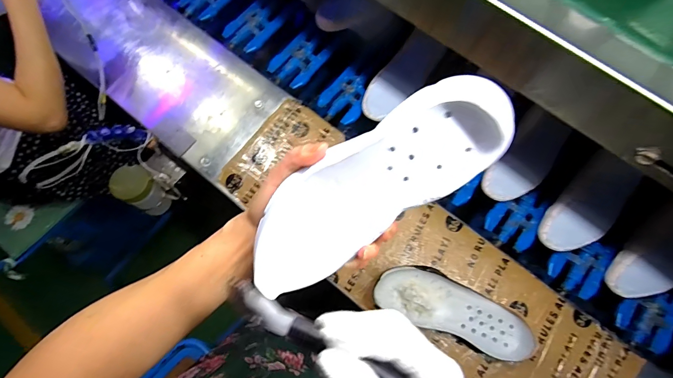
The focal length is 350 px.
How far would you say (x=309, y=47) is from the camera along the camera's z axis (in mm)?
764

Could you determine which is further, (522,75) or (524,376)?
(522,75)

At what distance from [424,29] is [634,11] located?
0.425 meters

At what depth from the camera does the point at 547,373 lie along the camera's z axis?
1.882ft

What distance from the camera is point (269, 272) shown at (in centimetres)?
29.8

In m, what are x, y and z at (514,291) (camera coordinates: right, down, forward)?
(0.307, 0.177, 0.605)

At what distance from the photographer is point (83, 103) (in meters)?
0.835

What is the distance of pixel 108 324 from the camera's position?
0.286 metres

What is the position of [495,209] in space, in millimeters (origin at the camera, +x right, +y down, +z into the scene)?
(310, 39, 685)

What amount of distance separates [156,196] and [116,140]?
14.6cm

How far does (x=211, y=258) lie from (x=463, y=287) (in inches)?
17.42

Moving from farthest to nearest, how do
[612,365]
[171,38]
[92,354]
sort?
1. [171,38]
2. [612,365]
3. [92,354]

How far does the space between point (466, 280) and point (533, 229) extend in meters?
0.172

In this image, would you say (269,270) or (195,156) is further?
(195,156)

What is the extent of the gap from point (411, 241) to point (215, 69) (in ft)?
1.720

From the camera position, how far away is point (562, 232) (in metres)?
0.630

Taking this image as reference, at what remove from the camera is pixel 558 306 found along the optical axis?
1.950ft

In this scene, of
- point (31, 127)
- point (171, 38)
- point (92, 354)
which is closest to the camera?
point (92, 354)

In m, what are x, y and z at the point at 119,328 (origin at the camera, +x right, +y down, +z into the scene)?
(-0.177, 0.114, 0.287)

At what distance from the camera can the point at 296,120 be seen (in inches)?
26.67

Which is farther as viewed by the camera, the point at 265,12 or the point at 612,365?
the point at 265,12

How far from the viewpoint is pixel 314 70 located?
76.4cm

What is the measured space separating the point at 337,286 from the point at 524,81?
0.510 m
